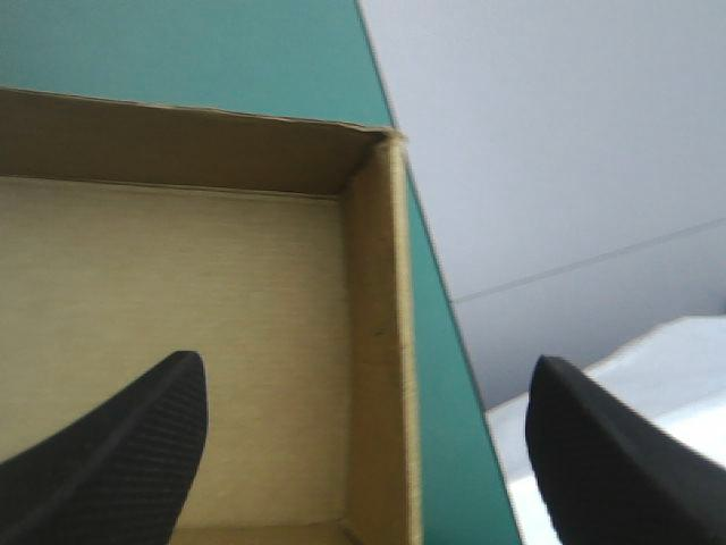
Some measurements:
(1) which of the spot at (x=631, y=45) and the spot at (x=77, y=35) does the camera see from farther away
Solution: spot at (x=631, y=45)
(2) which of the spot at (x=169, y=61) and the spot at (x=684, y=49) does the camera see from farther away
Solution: spot at (x=684, y=49)
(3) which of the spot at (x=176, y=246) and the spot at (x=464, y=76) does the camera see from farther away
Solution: spot at (x=464, y=76)
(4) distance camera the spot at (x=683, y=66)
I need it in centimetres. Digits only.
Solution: 53.8
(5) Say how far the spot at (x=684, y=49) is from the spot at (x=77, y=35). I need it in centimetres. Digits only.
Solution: 52.4
